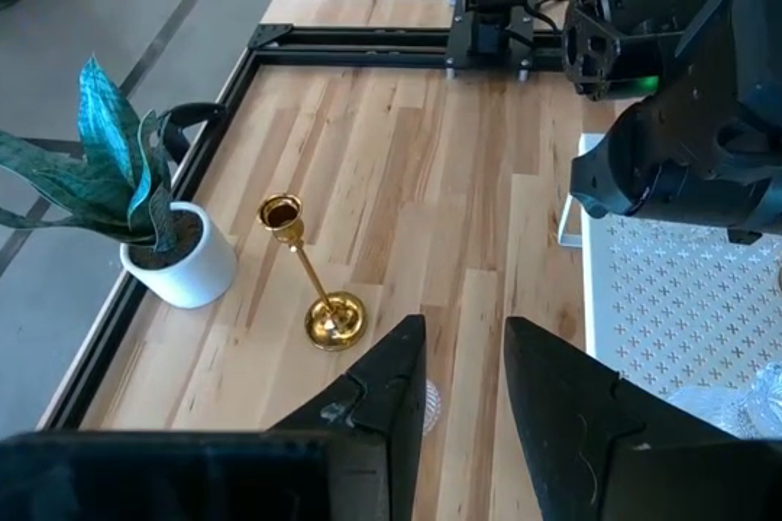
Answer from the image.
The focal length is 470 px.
Question: how far sideways is the gold holder at pixel (335, 319) from the tool tip
Round it.
Answer: 4 inches to the left

